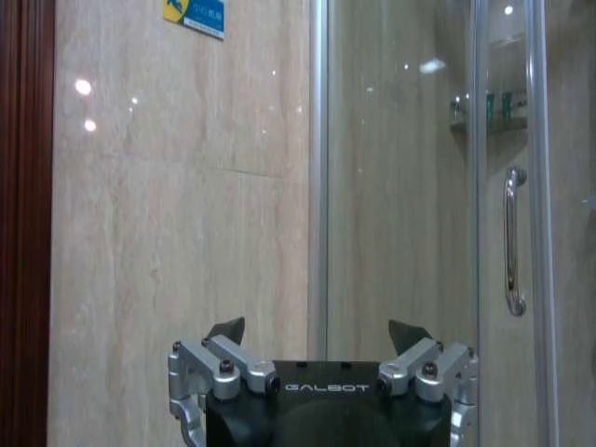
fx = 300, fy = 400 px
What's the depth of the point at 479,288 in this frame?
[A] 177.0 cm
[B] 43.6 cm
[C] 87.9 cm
[B] 43.6 cm
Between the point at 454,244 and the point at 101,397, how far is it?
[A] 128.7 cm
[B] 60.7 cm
[B] 60.7 cm
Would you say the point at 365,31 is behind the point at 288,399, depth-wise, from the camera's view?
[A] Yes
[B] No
[A] Yes
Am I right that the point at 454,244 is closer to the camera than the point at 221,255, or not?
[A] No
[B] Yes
[B] Yes
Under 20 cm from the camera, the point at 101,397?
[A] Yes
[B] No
[B] No
